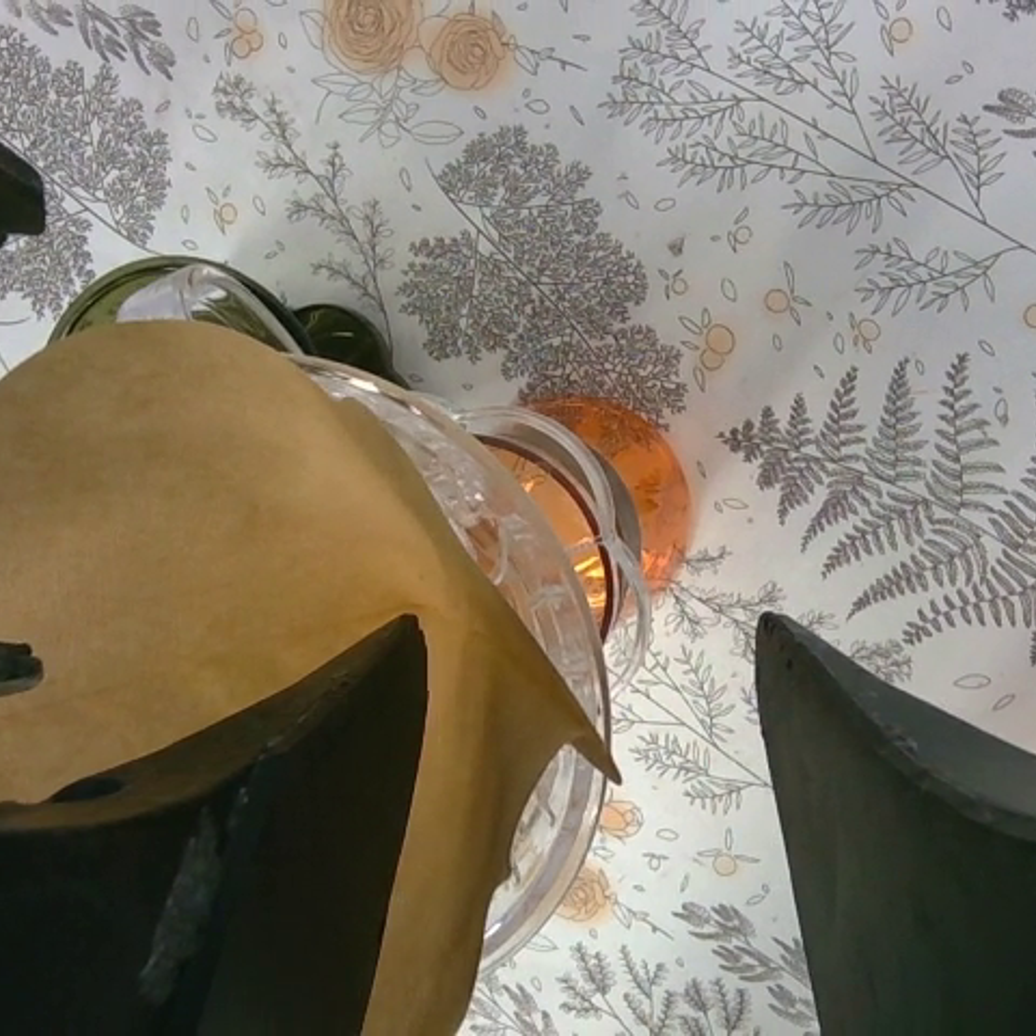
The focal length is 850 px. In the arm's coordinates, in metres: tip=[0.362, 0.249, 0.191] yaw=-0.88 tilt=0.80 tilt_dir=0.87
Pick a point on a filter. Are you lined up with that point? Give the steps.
Filter: pixel (158, 542)
Where the gripper would land if it went straight down: (676, 536)
Error right in the picture ≈ -0.069 m
Error up in the picture ≈ 0.018 m
Picture right, in the arm's axes = (cos(yaw), sin(yaw)) = (cos(-0.88), sin(-0.88)) = (0.637, -0.771)
Picture up, in the arm's axes = (-sin(yaw), cos(yaw)) = (0.771, 0.637)
Move = error right × picture right + error up × picture up = -0.069 × (0.637, -0.771) + 0.018 × (0.771, 0.637) = (-0.030, 0.065) m
Goal = tip + move = (0.362, 0.249) + (-0.030, 0.065) = (0.332, 0.314) m
Length of the move = √((-0.030)² + 0.065²) = 0.072 m
Lined up (within 0.02 m)? 0.072 ≥ 0.02, so no
